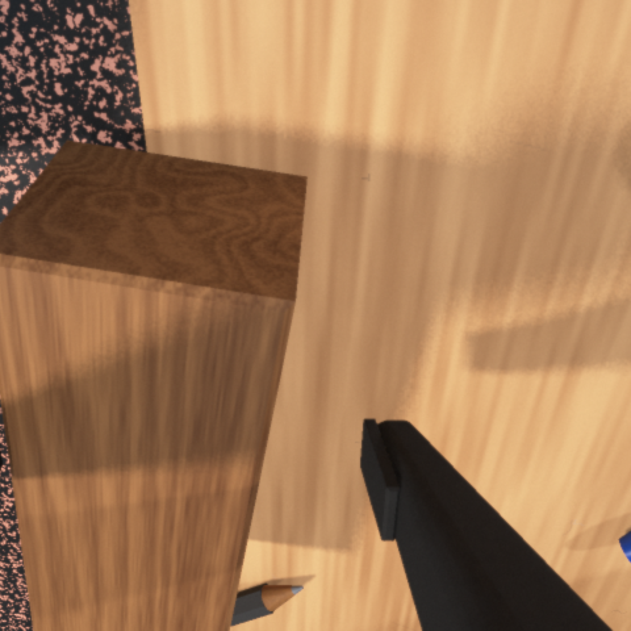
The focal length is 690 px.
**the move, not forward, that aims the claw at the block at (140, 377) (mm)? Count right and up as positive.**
[-4, 20]

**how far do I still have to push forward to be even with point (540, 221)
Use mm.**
13

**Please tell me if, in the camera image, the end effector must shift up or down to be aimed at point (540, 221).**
up

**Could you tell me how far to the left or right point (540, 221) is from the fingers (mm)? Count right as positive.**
62

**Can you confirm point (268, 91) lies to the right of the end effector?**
Yes

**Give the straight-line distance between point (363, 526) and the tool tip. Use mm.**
75

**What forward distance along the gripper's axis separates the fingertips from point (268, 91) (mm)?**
13

